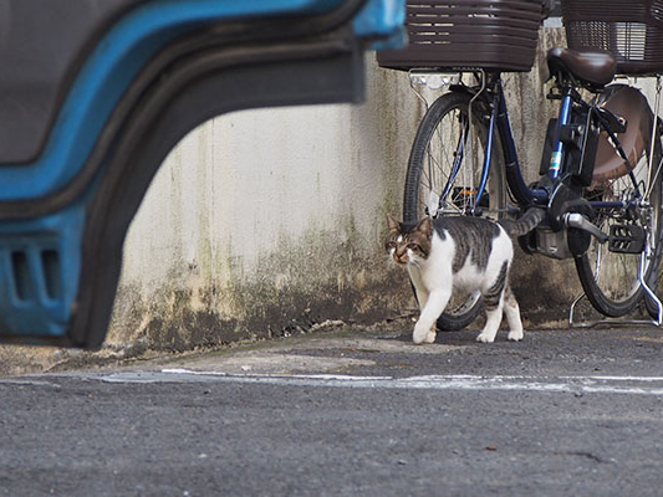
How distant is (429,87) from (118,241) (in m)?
9.60

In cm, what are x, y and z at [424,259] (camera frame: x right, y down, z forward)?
(42, 5, 1278)

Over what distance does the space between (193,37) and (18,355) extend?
691 centimetres

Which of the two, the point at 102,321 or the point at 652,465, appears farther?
the point at 652,465

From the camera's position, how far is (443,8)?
40.0ft

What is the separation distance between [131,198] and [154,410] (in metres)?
4.15

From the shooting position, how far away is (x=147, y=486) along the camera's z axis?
572 cm

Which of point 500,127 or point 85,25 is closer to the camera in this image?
point 85,25

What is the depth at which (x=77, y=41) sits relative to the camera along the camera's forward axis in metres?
3.60

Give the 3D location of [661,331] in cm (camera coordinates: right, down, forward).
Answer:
(171, 43, 1457)

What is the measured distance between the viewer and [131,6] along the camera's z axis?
3.53 meters

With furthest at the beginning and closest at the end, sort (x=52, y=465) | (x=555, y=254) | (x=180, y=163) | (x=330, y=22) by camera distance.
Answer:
1. (x=555, y=254)
2. (x=180, y=163)
3. (x=52, y=465)
4. (x=330, y=22)

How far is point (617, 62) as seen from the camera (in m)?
14.1

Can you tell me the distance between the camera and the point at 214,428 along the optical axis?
23.8 feet

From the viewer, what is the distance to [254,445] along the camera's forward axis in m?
6.72

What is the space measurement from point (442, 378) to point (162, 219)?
196cm

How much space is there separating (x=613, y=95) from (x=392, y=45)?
441 inches

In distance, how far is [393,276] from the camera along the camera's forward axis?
1395 centimetres

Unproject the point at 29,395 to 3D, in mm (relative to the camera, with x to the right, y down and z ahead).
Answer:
(-913, 445, 8495)

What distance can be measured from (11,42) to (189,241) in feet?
26.2

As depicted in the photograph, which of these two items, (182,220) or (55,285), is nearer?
(55,285)

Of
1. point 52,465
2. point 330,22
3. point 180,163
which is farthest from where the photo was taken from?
point 180,163

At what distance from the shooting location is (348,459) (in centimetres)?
634
